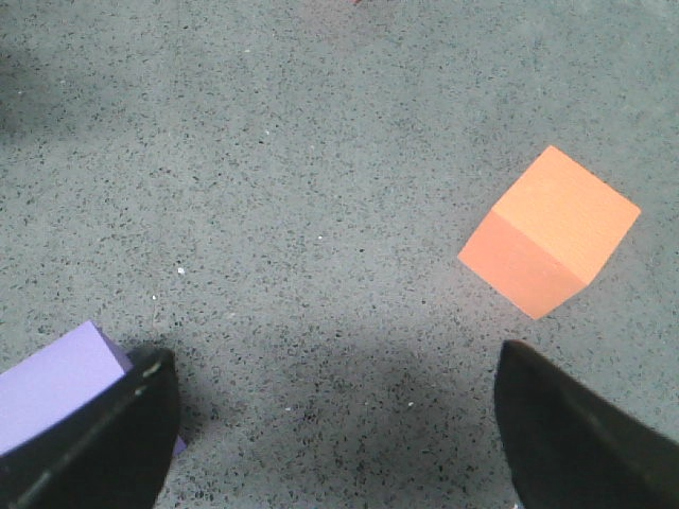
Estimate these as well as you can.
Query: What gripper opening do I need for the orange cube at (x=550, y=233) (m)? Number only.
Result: 0.059
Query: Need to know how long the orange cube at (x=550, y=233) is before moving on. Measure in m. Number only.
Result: 0.083
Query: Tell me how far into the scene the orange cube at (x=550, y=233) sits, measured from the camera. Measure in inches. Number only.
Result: 10.6
